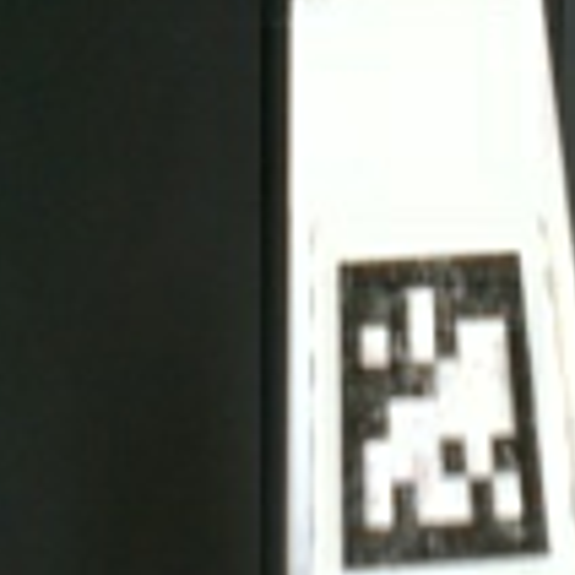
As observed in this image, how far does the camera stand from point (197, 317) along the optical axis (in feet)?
0.546

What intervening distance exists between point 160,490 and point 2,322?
3.6cm

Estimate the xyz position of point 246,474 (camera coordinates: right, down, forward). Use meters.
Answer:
(-0.007, 0.019, 0.157)

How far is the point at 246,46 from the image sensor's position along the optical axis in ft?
0.604

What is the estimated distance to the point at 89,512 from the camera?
157 mm

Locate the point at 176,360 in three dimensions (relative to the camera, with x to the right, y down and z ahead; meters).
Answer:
(-0.020, 0.008, 0.164)

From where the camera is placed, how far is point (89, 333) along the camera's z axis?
167mm

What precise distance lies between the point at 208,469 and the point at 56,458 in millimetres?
27

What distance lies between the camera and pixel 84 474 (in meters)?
0.159

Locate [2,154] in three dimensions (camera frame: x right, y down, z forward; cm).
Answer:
(-5.6, -1.5, 18.0)

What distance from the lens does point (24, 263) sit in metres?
0.172

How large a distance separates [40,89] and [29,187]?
1.3 centimetres

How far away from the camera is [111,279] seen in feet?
0.558

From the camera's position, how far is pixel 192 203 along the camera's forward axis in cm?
17.4

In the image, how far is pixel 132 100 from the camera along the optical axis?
0.182 meters
